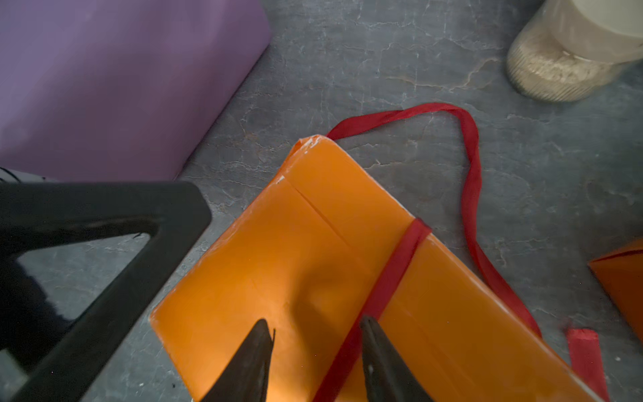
What is the distance between the camera and the medium orange box at (x=313, y=243)? Measure in inches. Round it. Answer: 5 inches.
Which lies at the greater depth: the dark red ribbon at (x=392, y=278) or the surface at (x=98, y=287)? Answer: The surface at (x=98, y=287).
Estimate the camera's range to the table at (x=383, y=52). Measure in inches. Round it. Answer: 10 inches.
What's the z-distance of the surface at (x=427, y=275) from the camera? Measure in inches. Round it. Answer: 4 inches.
Depth-wise, which is further back, the surface at (x=470, y=258) or the surface at (x=232, y=243)? Answer: The surface at (x=470, y=258).
Could you tell me how far apart the medium orange box at (x=313, y=243) and the table at (x=383, y=52) really are? Measure in inches. Round it. Answer: 9 inches.
Roughly how far is the dark red ribbon at (x=392, y=278) from the surface at (x=98, y=287) in the actual scene? Measure in inches. Round it. Answer: 13 inches.
What distance separates the surface at (x=580, y=79) from the camera? Measure in inches. Round it. Answer: 7 inches.
